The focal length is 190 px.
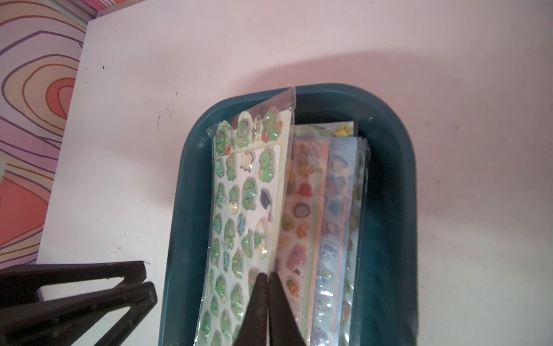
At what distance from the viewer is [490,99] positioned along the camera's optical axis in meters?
0.14

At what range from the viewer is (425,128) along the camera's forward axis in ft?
0.49

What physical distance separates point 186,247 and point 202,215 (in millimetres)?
30

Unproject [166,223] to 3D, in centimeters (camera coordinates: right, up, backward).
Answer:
(-13.5, -6.2, -25.9)

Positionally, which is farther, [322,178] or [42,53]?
[42,53]

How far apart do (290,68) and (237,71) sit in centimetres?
7.1

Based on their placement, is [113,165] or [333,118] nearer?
[333,118]

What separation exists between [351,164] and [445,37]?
0.422 ft

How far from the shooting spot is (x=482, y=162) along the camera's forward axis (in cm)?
13.4

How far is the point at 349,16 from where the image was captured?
0.614ft

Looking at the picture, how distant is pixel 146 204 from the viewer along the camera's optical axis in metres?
0.28

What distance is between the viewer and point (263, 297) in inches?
2.98

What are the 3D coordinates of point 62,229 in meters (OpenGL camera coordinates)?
(-0.402, -0.105, -0.380)

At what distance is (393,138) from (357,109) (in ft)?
0.09

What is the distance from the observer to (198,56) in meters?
0.27

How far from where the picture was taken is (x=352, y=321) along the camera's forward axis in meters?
0.13

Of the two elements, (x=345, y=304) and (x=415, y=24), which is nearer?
(x=345, y=304)

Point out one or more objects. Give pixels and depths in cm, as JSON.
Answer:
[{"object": "green dinosaur sheet", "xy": [245, 195], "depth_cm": 13.9}]
